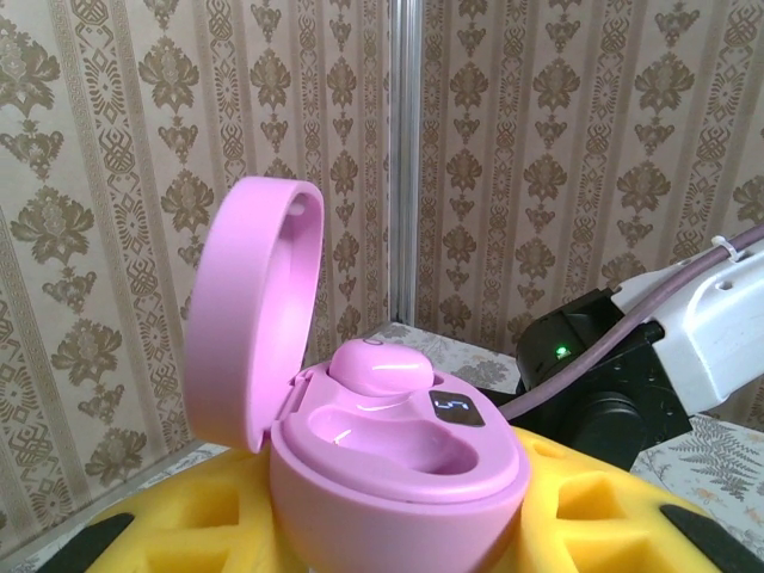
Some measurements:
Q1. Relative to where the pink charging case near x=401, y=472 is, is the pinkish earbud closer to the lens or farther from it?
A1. farther

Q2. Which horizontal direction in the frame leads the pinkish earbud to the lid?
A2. left

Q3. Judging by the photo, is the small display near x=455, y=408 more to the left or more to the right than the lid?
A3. right

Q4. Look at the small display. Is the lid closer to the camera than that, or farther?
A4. closer

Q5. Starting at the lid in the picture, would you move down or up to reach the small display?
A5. down

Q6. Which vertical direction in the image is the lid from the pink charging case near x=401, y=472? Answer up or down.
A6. up

